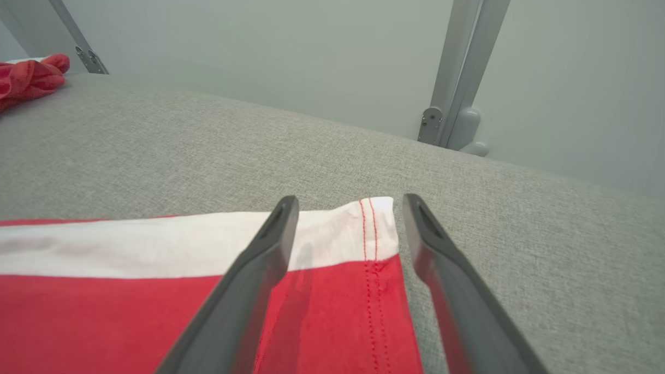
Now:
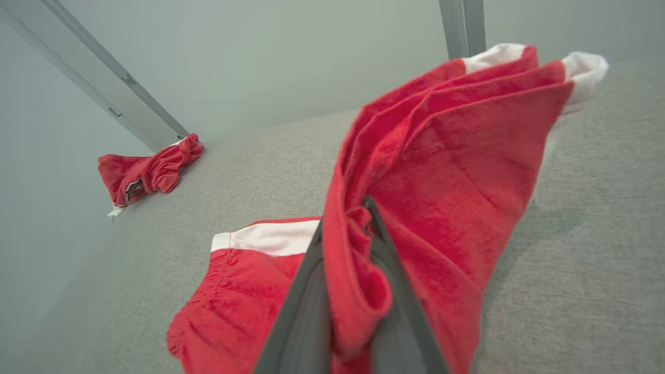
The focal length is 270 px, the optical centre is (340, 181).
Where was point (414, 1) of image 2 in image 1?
[414, 8]
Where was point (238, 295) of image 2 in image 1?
out of view
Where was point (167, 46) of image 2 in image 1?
out of view
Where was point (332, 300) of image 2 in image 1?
moved
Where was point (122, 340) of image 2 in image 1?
out of view
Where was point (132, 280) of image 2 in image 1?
out of view
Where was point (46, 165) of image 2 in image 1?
out of view
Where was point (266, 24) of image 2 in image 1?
out of view
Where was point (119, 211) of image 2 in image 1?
out of view
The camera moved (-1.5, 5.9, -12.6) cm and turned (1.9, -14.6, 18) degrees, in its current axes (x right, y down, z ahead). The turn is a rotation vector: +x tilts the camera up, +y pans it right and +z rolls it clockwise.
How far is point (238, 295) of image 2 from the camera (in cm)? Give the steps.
Same point in image 1: out of view, so can't triangulate
Estimated depth ≈ 17.4 cm
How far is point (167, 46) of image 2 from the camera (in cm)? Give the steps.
Same point in image 1: out of view, so can't triangulate
Estimated depth ≈ 74.4 cm
